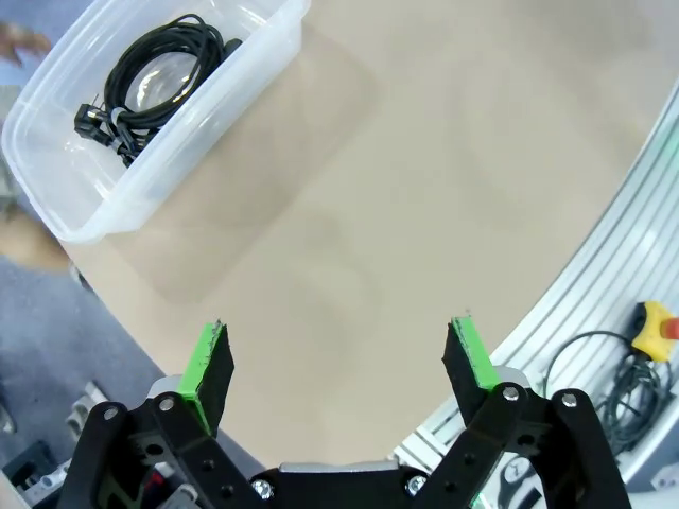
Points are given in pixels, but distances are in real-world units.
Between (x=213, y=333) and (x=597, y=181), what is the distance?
0.443 m

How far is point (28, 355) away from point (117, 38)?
1735 mm

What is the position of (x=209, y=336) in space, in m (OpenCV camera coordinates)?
(-0.046, 0.027, 0.131)

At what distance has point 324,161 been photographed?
391 millimetres

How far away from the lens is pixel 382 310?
389 mm

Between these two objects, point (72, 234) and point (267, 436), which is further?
point (267, 436)

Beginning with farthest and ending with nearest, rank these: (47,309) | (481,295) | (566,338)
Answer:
(47,309) > (566,338) > (481,295)

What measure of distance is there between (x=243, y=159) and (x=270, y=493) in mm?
370

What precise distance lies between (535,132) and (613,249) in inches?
11.55

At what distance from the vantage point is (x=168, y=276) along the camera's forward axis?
399mm

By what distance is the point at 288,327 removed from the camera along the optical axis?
15.49 inches

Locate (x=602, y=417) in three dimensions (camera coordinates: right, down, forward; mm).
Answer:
(430, 256, 487)

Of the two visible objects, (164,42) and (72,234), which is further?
(164,42)

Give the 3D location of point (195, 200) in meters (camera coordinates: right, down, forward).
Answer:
(-0.156, -0.065, 0.398)

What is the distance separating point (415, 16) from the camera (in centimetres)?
38.5

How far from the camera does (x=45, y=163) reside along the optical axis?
0.339 meters

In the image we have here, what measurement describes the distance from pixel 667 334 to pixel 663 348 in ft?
0.082

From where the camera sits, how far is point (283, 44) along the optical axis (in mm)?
333

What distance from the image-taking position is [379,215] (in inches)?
15.30

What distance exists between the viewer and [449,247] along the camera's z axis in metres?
0.385

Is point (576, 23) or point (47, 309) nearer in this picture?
point (576, 23)

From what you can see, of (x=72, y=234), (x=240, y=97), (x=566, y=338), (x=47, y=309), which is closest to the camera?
(x=72, y=234)

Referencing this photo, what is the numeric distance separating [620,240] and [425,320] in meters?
0.407
